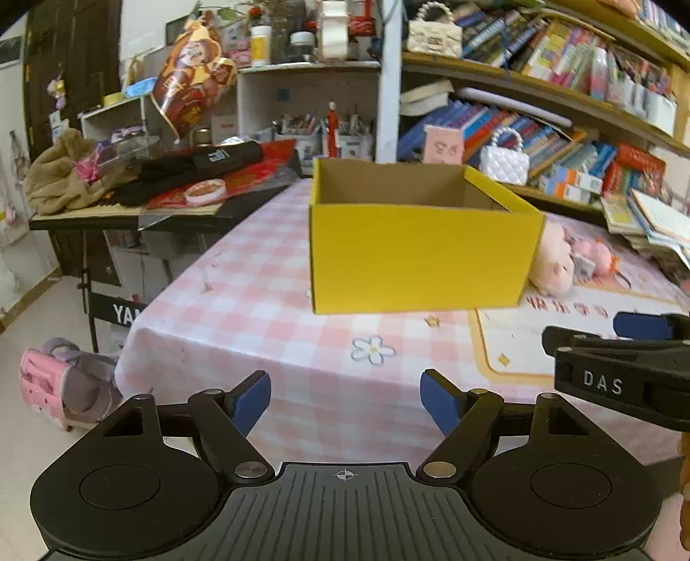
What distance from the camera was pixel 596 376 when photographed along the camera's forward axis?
0.093 meters

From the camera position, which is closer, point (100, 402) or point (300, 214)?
point (300, 214)

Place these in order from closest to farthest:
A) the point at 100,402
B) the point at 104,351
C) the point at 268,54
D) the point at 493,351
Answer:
1. the point at 493,351
2. the point at 268,54
3. the point at 100,402
4. the point at 104,351

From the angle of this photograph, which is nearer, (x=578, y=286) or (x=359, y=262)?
(x=359, y=262)

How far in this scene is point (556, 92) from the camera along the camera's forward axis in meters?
0.539

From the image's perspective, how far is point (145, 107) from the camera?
762mm

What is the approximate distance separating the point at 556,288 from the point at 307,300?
1.004 ft

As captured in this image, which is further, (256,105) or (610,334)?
(256,105)

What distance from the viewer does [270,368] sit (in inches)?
10.95

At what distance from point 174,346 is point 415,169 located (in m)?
0.396

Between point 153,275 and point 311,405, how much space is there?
3.757ft

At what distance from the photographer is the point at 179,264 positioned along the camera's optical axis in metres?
1.085

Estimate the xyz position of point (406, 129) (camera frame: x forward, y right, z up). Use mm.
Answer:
(735, 151, 427)

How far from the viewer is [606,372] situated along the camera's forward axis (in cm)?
8.8

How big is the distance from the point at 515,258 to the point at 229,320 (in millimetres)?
304

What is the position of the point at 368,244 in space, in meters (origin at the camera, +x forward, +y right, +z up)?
(0.284, 0.018, 0.047)

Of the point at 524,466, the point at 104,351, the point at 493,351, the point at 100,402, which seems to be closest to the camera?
the point at 524,466

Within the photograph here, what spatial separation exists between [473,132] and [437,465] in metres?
0.828

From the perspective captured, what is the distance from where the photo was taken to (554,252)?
34.9 centimetres

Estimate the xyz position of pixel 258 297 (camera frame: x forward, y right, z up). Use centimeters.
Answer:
(34.8, -9.9, 0.0)

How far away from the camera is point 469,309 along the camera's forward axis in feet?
1.114

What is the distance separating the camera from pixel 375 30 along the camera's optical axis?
610mm

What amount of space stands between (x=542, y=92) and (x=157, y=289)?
1475mm
